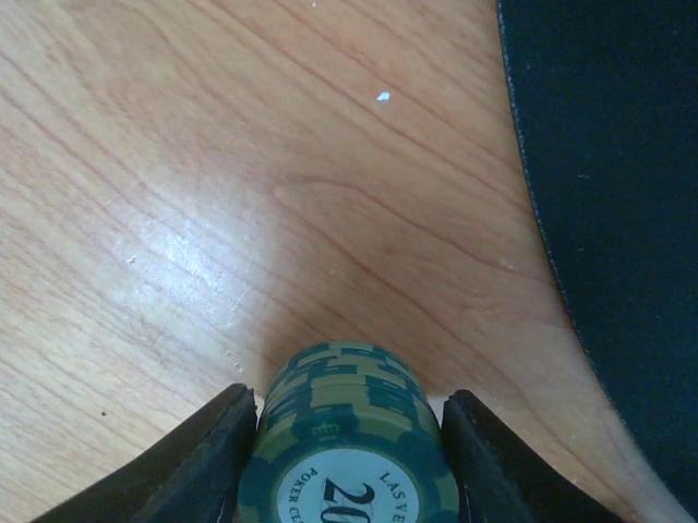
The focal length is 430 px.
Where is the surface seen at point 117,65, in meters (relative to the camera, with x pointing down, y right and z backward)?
(-0.040, -0.048, -0.087)

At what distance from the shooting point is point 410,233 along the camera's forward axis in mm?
94

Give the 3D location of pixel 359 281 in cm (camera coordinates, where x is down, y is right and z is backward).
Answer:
(0.5, 0.2, -9.8)

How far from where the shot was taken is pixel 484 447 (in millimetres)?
67

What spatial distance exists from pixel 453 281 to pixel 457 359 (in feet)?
0.064

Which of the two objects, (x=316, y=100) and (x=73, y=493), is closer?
(x=316, y=100)

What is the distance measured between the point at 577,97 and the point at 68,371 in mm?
133

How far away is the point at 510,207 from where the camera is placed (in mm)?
92

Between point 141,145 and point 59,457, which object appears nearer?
point 141,145

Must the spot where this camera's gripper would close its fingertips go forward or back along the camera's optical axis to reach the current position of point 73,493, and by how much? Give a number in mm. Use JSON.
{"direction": "forward", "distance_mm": 21}

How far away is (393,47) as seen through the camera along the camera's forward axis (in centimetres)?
8.5

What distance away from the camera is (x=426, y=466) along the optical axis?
0.073 meters

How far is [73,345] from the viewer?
105mm

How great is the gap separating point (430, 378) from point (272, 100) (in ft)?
0.239

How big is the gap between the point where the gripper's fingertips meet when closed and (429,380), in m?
0.021

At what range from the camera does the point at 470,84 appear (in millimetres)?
86

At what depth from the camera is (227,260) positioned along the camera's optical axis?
98 mm

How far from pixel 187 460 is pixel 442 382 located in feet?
0.203

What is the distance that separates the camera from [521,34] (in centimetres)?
8.2

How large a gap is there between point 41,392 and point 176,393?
0.115ft

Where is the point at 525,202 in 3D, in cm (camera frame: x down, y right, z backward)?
(-1.3, 3.8, -9.2)

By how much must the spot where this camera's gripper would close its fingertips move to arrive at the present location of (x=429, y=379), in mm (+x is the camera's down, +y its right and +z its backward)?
(-5, 18, -8)

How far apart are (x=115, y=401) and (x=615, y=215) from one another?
12.7 cm

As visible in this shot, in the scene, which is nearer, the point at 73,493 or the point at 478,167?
the point at 478,167

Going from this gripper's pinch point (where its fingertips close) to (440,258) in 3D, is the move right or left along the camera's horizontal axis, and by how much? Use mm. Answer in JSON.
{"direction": "right", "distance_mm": 19}
